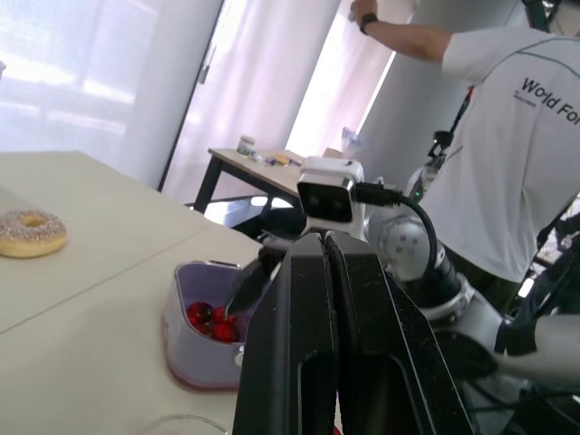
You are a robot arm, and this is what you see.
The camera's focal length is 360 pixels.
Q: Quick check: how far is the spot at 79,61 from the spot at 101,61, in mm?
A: 66 mm
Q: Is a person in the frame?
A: yes
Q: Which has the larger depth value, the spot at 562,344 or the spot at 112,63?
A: the spot at 112,63
